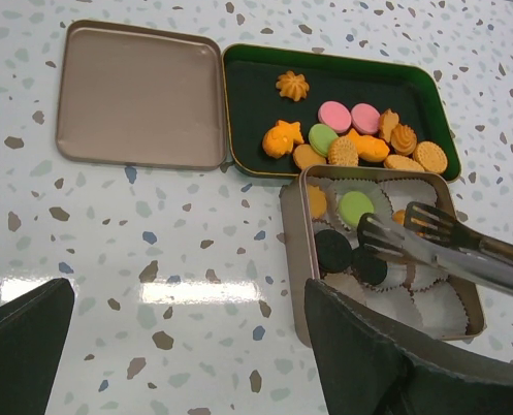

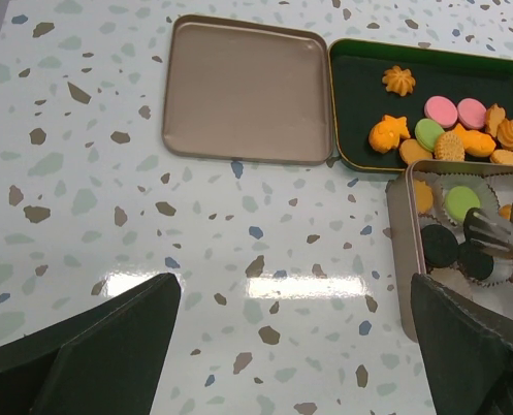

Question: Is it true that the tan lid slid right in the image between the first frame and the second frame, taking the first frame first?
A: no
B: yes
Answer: B

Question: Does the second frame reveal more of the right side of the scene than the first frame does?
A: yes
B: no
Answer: B

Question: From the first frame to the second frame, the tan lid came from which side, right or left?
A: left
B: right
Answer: A

